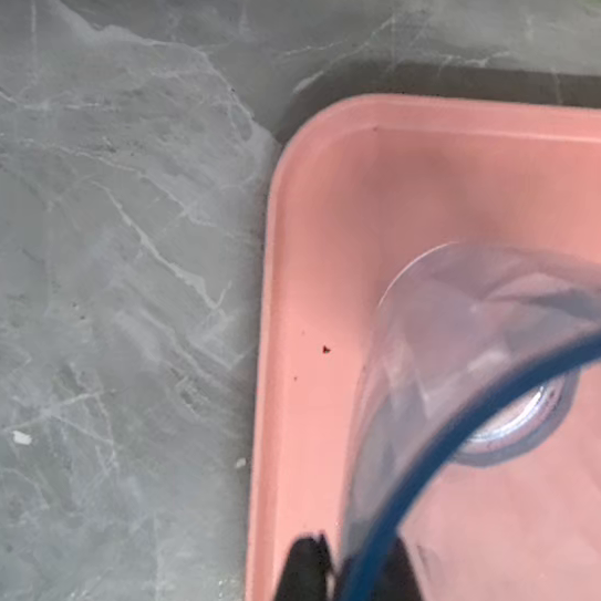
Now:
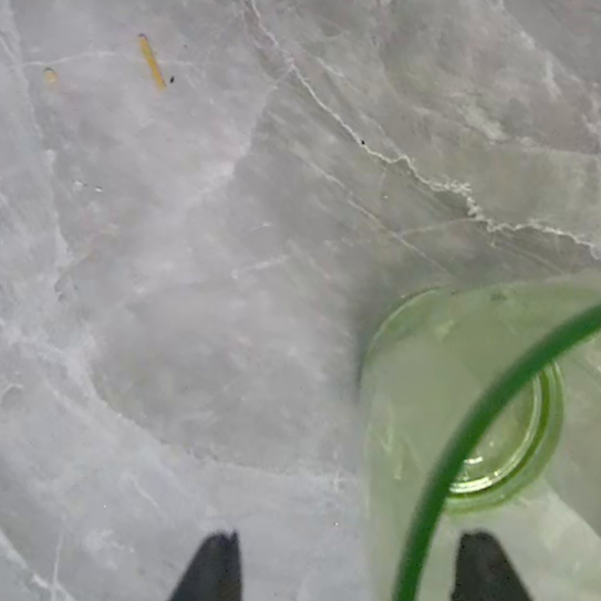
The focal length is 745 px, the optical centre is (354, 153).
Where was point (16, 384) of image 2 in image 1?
out of view
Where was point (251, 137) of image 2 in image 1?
out of view
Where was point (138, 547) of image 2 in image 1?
out of view
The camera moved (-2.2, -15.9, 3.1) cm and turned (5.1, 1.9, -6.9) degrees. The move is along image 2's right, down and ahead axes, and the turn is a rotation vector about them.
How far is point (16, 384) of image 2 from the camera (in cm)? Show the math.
Same point in image 1: out of view, so can't triangulate
Estimated depth ≈ 21.5 cm
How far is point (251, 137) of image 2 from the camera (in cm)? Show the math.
Same point in image 1: out of view, so can't triangulate
Estimated depth ≈ 22.7 cm
